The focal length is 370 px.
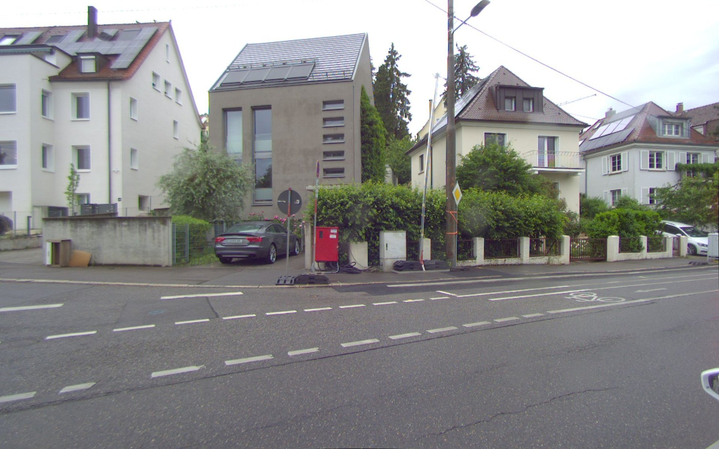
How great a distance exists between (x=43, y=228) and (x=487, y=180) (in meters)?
17.7

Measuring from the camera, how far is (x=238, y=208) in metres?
16.9

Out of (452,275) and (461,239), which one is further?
(461,239)

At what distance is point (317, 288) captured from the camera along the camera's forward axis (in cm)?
861

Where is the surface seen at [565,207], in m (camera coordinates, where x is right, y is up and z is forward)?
(13.85, 1.31, 25.16)

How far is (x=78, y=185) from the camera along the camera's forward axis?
21.9 m

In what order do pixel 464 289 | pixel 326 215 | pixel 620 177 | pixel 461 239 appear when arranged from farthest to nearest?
pixel 620 177 → pixel 461 239 → pixel 326 215 → pixel 464 289

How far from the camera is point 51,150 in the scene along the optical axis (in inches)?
865

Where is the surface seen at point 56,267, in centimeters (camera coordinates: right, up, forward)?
(-852, -109, 1029)

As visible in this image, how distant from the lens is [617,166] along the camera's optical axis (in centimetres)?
3236

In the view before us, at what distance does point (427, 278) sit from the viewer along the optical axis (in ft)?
32.1

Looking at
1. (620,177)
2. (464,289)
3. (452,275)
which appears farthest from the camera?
(620,177)

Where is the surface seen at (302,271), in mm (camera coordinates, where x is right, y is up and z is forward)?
(-1452, -1039, 8978)

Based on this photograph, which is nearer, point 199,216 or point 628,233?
point 199,216

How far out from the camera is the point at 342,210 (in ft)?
37.5

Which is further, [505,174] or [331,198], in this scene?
[505,174]

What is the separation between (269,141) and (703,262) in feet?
67.9

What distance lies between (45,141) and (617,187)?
42.6 metres

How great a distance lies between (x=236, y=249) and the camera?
38.3ft

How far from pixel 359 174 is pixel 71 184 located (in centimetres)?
1548

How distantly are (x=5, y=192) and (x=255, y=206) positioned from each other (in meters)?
15.2

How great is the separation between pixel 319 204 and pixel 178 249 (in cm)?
531

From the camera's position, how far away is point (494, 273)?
1095cm
